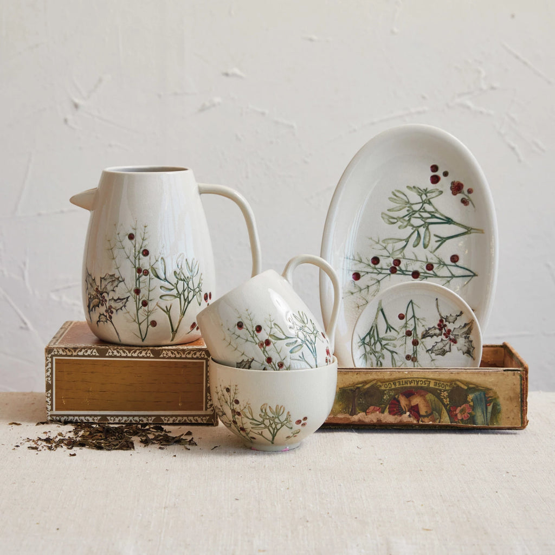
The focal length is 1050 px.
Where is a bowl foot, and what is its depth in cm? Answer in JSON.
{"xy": [273, 447], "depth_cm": 106.4}
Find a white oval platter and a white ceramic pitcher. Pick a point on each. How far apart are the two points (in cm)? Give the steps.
White oval platter: at (410, 224), depth: about 120.8 cm
White ceramic pitcher: at (149, 254), depth: about 110.1 cm
Difference across the image: about 28.7 cm
Depth difference = 120.8 - 110.1 = 10.7 cm
Total distance = sqrt(difference across the image^2 + depth difference^2) = sqrt(28.7^2 + 10.7^2) = 30.6 cm
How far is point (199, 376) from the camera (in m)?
1.130
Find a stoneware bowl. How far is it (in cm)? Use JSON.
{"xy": [273, 403], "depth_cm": 102.9}
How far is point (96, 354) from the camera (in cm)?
112.5
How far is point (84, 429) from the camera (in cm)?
111.6
